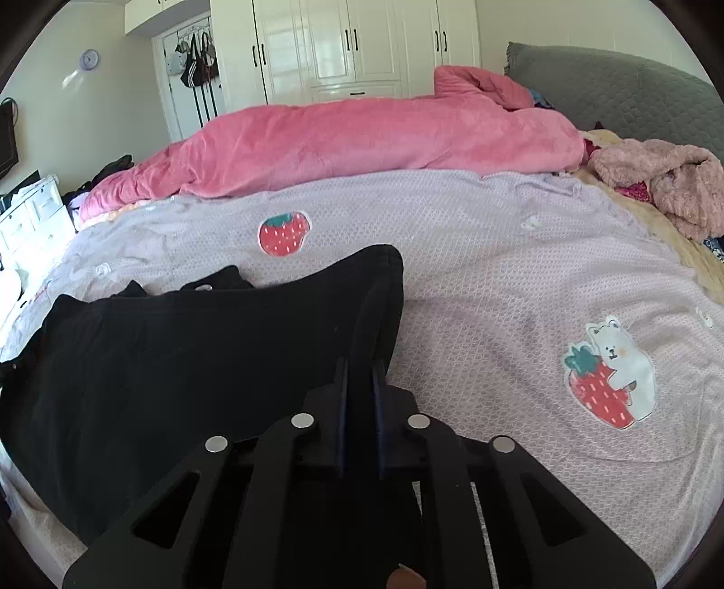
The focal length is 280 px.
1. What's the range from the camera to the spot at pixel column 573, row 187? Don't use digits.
three hundred thirty-six millimetres
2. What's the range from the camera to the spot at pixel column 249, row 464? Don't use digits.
sixty-one millimetres
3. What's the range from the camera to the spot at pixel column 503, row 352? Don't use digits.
one hundred fifty-seven millimetres
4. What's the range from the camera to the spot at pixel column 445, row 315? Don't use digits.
one hundred eighty-four millimetres
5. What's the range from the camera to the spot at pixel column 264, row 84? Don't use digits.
one thousand eight hundred eleven millimetres
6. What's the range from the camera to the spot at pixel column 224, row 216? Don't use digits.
three hundred thirty-six millimetres
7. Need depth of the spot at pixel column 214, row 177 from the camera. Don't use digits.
four hundred one millimetres
